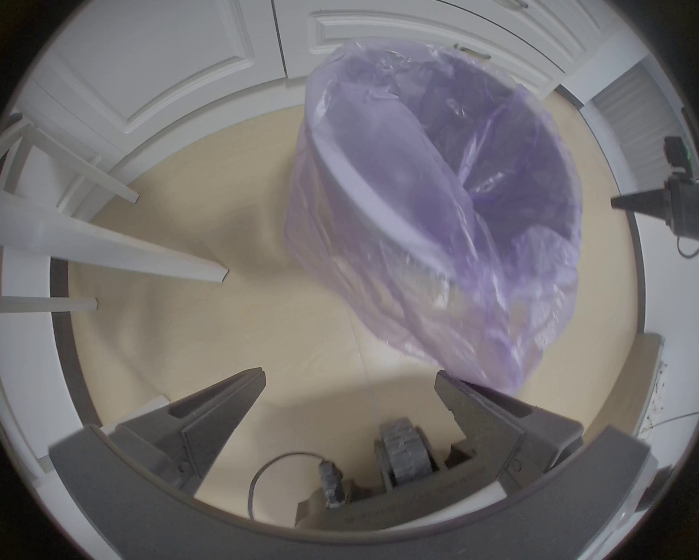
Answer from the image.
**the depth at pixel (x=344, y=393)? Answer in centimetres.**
roughly 30 centimetres

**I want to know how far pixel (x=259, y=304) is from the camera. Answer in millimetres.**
roughly 303 millimetres

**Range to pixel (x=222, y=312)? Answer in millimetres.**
roughly 297 millimetres

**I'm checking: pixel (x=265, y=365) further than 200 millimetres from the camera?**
yes

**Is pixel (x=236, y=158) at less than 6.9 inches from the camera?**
no

